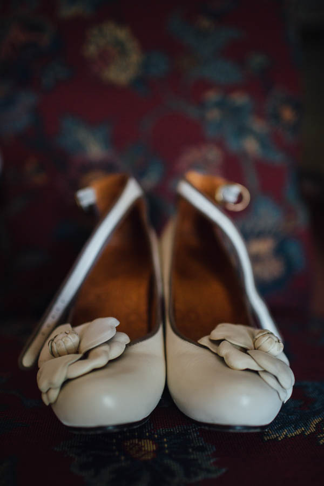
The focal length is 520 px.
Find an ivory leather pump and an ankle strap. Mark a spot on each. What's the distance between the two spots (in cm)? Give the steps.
Ivory leather pump: at (219, 314), depth ~ 35.4 cm
Ankle strap: at (79, 269), depth ~ 33.4 cm
Offset across the image ~ 9.8 cm
Depth offset = 35.4 - 33.4 = 2.0 cm
Total distance = sqrt(offset across the image**2 + depth offset**2) = sqrt(9.8**2 + 2.0**2) = 10.0 cm
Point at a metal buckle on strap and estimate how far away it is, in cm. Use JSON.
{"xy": [233, 196], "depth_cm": 38.0}
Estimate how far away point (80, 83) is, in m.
0.45
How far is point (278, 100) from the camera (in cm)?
46.2
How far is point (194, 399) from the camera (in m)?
0.26
